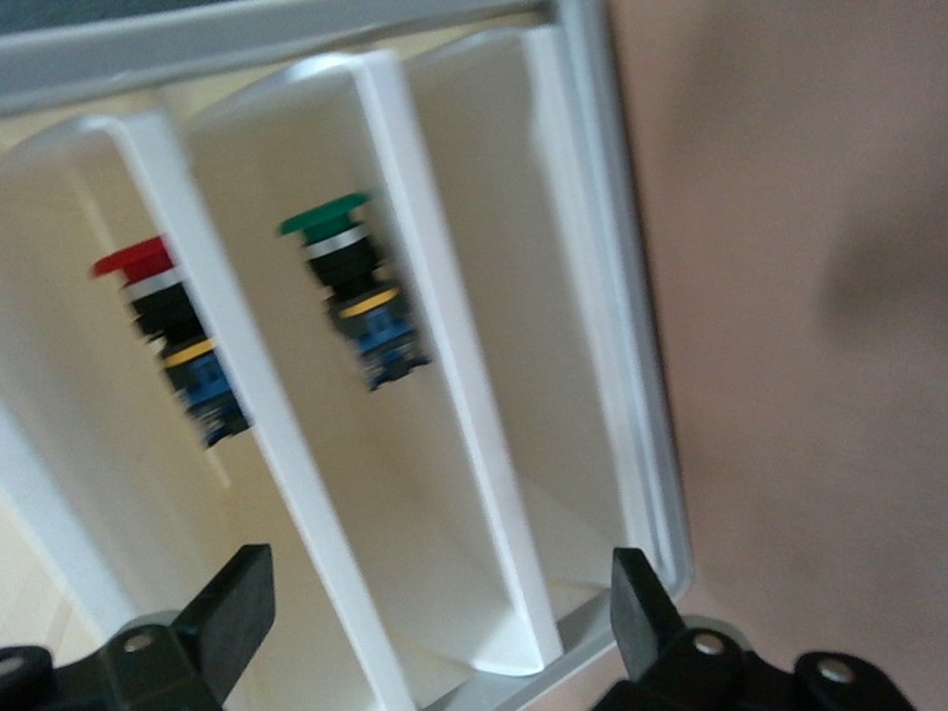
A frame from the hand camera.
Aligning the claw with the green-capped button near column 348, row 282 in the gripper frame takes 4.3 centimeters to the left and 8.8 centimeters up.
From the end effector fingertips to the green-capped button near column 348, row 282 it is 12.7 centimeters.
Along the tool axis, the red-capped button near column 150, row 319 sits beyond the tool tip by 5.1 centimeters.
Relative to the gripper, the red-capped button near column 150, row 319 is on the left.
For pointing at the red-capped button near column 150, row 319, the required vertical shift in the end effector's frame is up.
